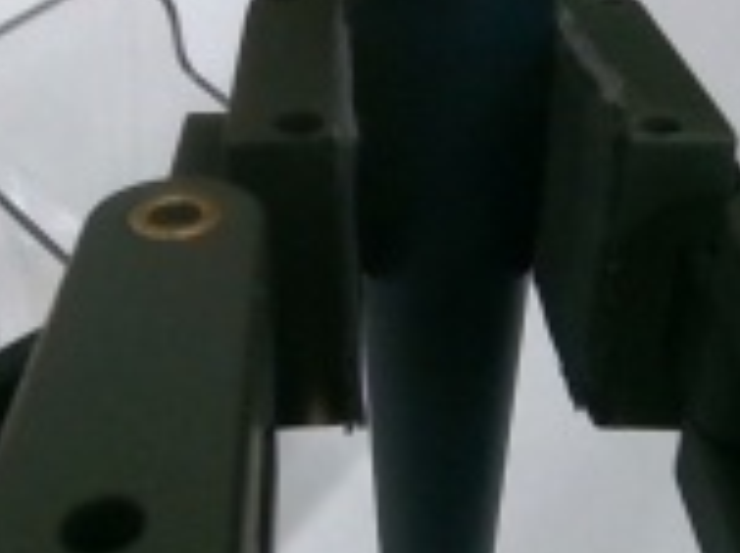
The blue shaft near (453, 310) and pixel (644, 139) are 1.3 inches apart.
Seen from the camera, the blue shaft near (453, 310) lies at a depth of 4.3 inches.
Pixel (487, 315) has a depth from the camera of 4.4 inches.
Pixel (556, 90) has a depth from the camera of 4.0 inches.
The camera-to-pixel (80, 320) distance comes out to 2.7 inches.
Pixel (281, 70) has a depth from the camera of 3.6 inches.
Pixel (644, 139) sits 3.3 inches from the camera.
